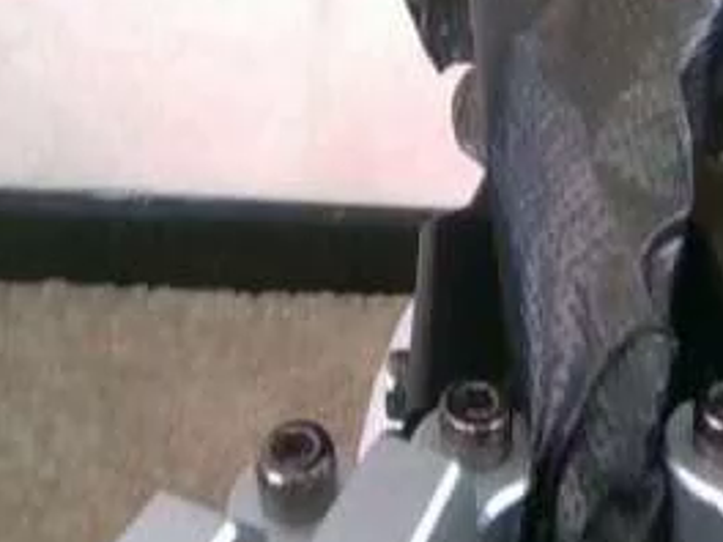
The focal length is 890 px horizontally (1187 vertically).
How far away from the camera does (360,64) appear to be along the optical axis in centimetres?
46.8

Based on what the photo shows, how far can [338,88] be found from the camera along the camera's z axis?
47.6cm

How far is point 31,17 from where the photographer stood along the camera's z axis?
1.410 ft

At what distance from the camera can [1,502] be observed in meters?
0.461

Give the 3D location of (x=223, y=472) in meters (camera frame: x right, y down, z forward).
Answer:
(-0.071, 0.080, 0.489)

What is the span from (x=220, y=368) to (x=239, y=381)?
0.012 meters

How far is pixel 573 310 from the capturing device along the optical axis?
92mm

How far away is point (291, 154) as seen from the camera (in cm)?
49.8

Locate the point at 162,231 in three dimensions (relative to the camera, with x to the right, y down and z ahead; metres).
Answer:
(-0.108, -0.017, 0.512)

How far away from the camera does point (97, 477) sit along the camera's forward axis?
47.5 centimetres

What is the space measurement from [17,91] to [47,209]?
0.058 metres

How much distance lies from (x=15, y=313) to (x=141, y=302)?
0.065 meters

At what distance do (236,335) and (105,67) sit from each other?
14.1cm

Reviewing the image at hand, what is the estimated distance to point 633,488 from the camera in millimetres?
87

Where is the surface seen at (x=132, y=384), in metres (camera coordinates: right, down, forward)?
(-0.122, 0.046, 0.504)

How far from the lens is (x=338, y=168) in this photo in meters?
0.507
